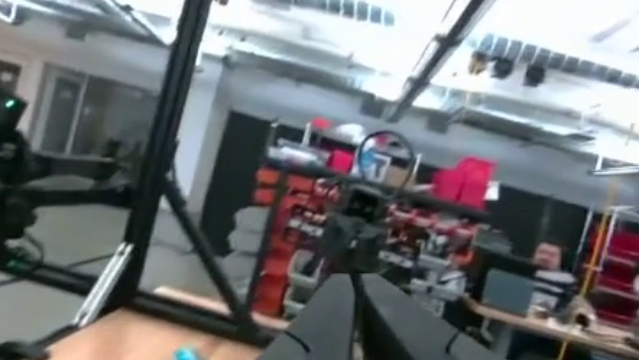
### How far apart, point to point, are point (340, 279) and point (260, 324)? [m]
around 0.73 metres

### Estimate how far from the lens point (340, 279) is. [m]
around 0.10 metres

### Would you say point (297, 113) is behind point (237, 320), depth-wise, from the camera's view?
yes

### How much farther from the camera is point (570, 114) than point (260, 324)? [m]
around 3.47 metres

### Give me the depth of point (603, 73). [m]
around 3.75 metres

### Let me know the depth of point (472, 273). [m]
around 2.37 metres

